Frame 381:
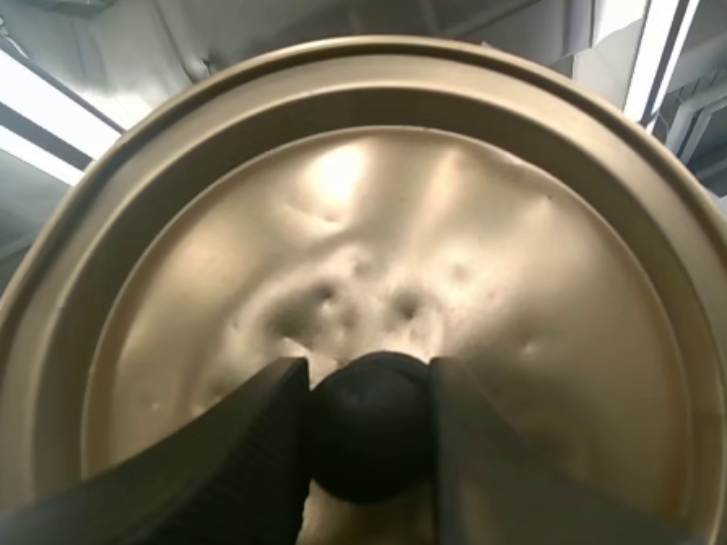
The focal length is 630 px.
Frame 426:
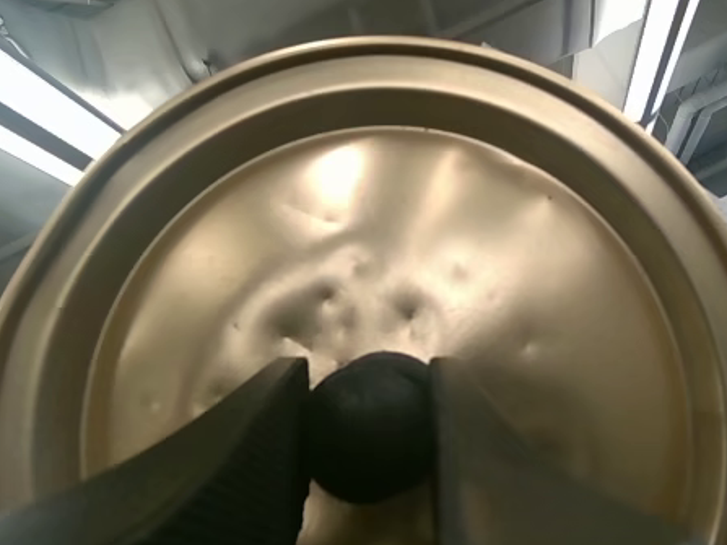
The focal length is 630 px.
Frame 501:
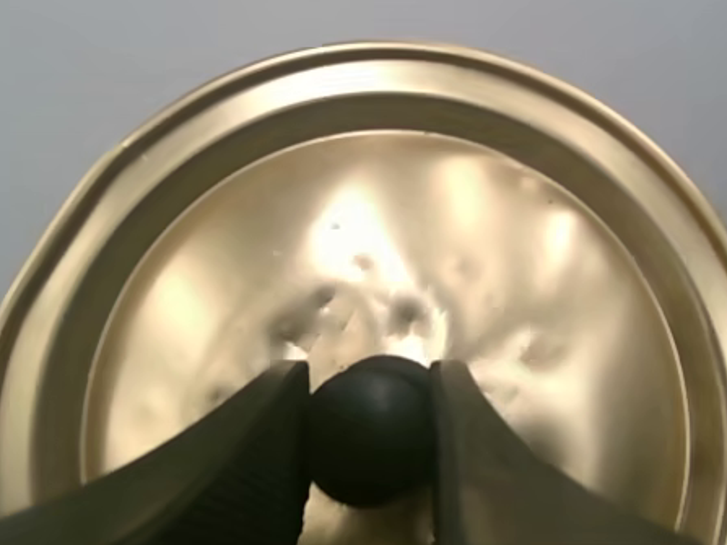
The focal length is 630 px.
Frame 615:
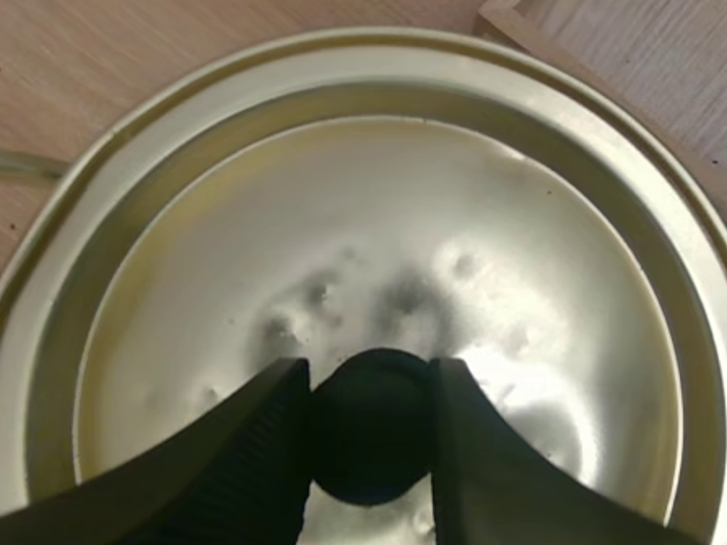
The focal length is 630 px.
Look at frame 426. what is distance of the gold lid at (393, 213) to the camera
0.15m
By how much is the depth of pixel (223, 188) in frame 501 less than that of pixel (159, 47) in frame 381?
1.40m
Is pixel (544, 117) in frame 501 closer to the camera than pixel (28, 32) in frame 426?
Yes
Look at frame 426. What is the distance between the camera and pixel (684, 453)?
0.13m
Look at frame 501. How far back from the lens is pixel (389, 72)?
0.14m
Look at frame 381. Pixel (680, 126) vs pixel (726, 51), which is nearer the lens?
Pixel (726, 51)
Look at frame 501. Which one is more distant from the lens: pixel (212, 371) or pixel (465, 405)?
Pixel (212, 371)
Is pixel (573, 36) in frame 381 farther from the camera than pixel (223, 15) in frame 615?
Yes
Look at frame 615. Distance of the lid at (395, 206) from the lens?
0.14m
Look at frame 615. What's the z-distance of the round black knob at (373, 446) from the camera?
0.12m
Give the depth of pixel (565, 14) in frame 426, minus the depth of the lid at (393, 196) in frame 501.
1.63m
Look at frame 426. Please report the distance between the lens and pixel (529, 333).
0.14m
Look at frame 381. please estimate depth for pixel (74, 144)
1.09m
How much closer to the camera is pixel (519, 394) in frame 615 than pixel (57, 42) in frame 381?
1.30m
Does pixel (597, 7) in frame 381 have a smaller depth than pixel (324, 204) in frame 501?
No
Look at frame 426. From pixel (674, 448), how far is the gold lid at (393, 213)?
0.08m
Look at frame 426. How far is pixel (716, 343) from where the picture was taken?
0.12m
